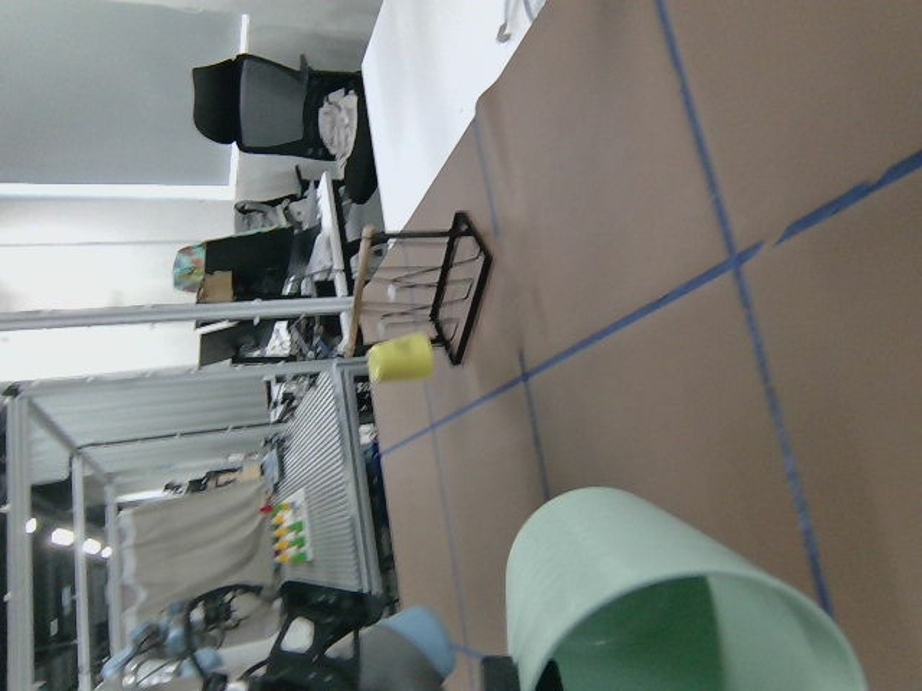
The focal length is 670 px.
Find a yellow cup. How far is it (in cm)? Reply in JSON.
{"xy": [405, 359], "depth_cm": 103.4}
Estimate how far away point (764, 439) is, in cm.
54.5
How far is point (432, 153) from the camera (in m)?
1.42
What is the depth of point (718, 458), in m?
0.59
